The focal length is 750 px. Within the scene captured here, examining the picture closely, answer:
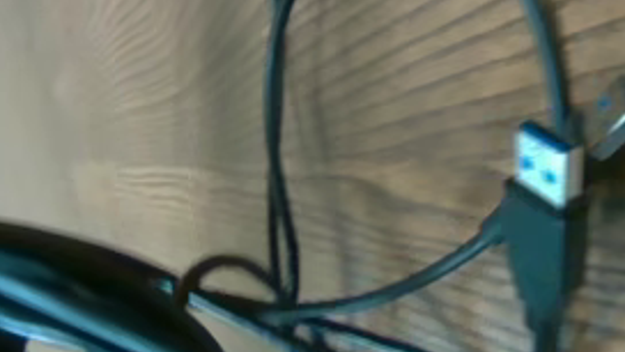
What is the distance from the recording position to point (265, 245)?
352 millimetres

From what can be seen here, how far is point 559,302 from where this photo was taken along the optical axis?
147 millimetres

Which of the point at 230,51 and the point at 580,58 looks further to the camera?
the point at 230,51

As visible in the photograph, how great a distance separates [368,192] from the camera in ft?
0.814

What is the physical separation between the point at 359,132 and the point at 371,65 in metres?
0.026

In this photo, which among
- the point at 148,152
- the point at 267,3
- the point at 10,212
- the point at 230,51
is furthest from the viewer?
the point at 10,212

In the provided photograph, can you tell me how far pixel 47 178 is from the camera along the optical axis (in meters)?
0.882

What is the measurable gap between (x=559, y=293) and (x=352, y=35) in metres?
0.120

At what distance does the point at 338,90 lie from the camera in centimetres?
25.2

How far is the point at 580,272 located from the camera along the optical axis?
5.67 inches

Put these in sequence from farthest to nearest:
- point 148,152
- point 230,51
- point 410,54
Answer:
point 148,152, point 230,51, point 410,54

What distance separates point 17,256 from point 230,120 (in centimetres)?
25.0

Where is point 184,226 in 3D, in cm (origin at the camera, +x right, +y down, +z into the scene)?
(-7.8, 3.2, 48.0)

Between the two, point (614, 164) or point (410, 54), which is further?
point (410, 54)

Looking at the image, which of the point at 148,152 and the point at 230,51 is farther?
the point at 148,152

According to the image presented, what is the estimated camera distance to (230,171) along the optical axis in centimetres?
37.4

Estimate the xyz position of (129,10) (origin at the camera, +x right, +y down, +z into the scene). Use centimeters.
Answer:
(-11.0, -10.1, 48.2)

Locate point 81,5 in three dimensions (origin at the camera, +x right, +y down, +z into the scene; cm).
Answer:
(-17.6, -13.1, 61.2)

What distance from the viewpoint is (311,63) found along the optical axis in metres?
0.268

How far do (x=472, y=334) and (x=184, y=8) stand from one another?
239mm

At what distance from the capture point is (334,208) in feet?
0.903

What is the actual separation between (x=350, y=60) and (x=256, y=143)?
10.1 cm

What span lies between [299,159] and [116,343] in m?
0.190
